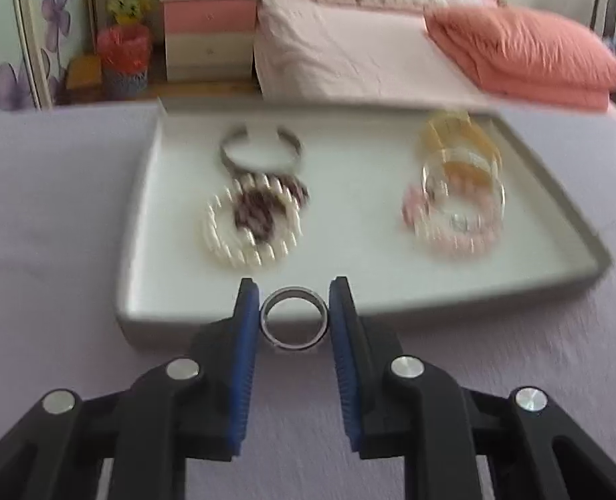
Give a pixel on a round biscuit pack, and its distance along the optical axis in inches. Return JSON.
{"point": null, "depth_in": null}

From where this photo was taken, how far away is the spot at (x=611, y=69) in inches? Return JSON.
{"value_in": 44}

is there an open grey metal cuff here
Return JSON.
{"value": true}

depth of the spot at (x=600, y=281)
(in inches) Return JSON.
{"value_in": 11}

